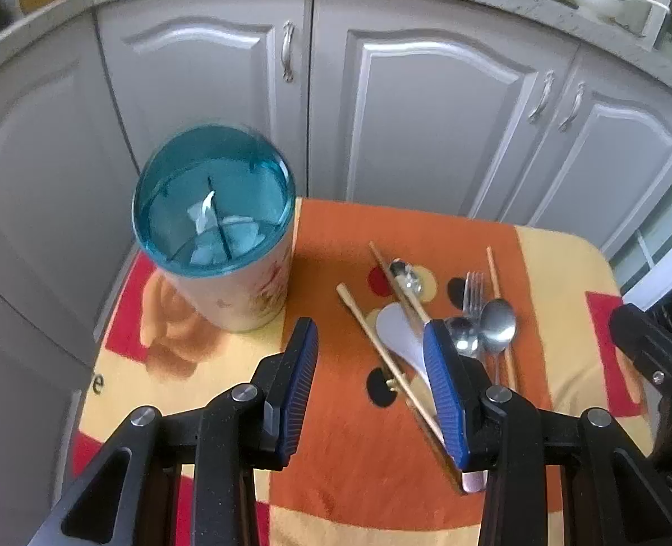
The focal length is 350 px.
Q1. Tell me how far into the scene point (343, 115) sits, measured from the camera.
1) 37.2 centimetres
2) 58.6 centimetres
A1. 2

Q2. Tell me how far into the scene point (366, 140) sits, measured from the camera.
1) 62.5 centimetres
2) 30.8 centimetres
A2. 1

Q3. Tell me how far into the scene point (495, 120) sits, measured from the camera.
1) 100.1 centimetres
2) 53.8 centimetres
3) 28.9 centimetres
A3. 2

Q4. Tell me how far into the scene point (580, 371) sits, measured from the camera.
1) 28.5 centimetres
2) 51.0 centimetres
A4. 1

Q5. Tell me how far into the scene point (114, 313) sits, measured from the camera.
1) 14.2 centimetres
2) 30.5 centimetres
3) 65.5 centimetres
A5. 2

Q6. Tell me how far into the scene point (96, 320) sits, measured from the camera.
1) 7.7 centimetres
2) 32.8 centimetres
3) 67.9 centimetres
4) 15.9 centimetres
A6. 3

